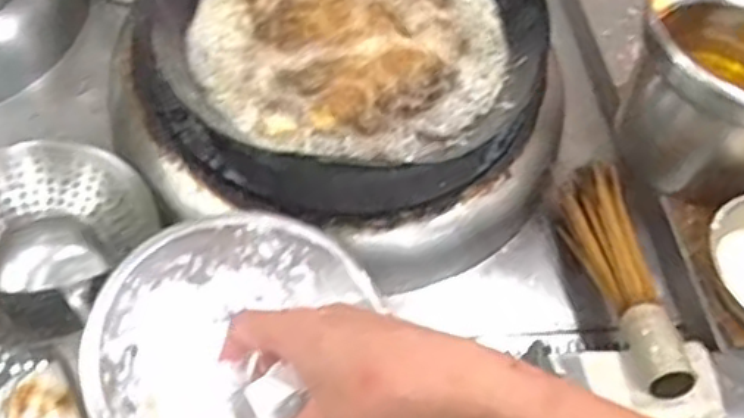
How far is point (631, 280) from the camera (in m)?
0.831
